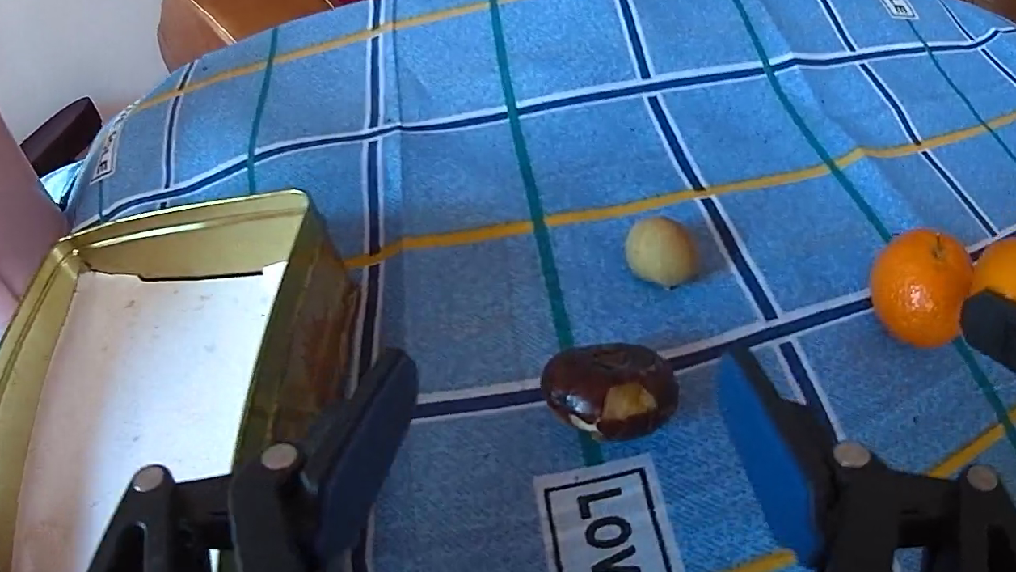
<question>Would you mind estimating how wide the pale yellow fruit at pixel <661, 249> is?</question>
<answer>About 2.8 centimeters</answer>
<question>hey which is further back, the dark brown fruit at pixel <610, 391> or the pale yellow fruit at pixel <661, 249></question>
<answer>The pale yellow fruit</answer>
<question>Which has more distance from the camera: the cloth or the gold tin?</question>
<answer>The cloth</answer>
